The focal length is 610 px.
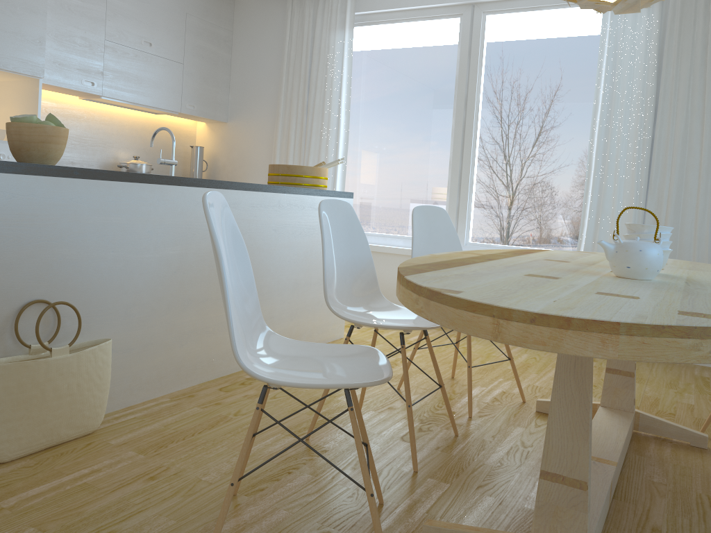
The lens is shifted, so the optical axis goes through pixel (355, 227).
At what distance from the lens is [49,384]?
79.3 inches

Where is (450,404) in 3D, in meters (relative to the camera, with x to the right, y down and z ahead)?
(0.44, 0.81, 2.81)

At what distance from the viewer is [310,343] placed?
1810mm

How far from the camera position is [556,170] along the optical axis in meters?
4.44

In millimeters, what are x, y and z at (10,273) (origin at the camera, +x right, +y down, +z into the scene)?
(-1136, 149, 2022)

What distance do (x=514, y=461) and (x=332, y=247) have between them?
1.03 m

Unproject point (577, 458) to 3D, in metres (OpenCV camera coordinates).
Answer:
(0.54, 0.56, 1.48)

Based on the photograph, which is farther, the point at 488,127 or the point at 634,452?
the point at 488,127

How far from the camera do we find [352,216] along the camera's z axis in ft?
8.35

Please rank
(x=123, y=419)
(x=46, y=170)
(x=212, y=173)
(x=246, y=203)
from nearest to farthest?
(x=46, y=170) < (x=123, y=419) < (x=246, y=203) < (x=212, y=173)

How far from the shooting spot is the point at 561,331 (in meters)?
1.06

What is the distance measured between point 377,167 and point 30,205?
337cm

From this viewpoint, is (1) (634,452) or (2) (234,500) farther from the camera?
(1) (634,452)

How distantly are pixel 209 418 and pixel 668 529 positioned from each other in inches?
64.0

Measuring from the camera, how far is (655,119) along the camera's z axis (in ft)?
13.2

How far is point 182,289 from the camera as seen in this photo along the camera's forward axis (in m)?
2.71

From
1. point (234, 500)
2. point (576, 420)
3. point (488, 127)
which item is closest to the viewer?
point (576, 420)

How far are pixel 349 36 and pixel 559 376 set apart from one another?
416 cm

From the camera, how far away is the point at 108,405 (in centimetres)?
241

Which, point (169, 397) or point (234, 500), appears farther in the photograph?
point (169, 397)

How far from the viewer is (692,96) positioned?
12.8 ft

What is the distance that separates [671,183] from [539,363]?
1.44 metres

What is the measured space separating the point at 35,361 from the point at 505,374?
2364 mm
